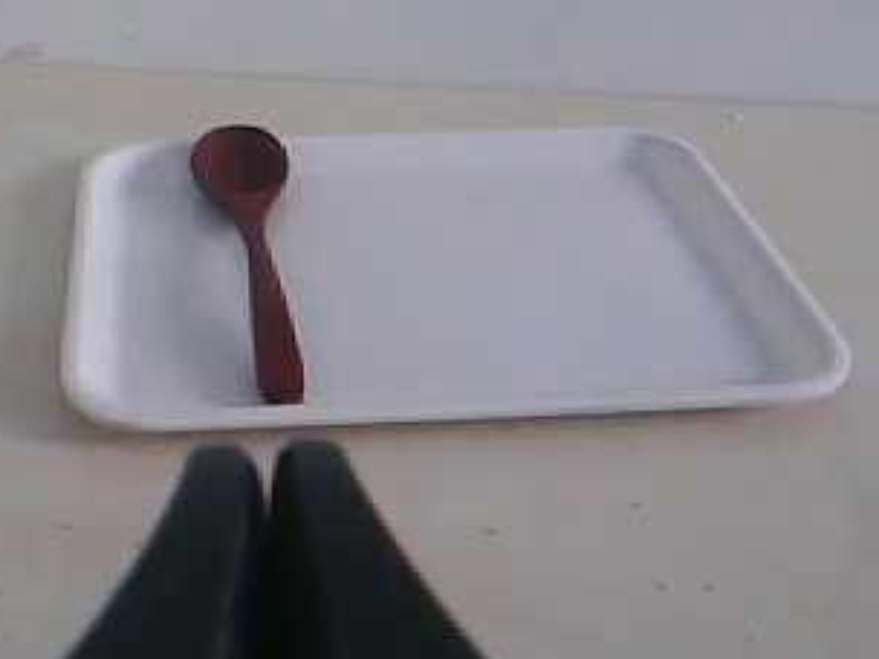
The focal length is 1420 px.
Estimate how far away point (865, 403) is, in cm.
47.4
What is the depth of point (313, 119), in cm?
66.2
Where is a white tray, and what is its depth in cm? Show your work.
Pixel: (527, 270)
Edges: (70, 290), (787, 266)
Apparent span = sqrt((787 - 70)**2 + (290 - 266)**2) = 717 px
Actual span ~ 26.3 cm
Distance = focal length * actual span / apparent span = 1420 * 26.3 / 717 = 52.1 cm
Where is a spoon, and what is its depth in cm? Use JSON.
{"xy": [238, 160], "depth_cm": 59.5}
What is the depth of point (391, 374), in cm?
48.3
